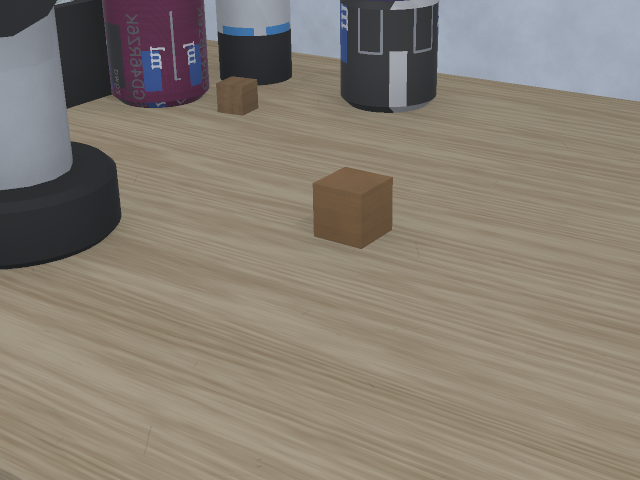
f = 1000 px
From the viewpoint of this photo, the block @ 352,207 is 50.2 centimetres away.
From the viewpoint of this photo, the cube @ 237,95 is 72.3 centimetres away.
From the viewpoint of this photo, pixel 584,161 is 62.3 centimetres away.
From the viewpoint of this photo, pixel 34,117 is 49.1 centimetres away.
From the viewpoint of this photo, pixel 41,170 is 50.2 centimetres away.
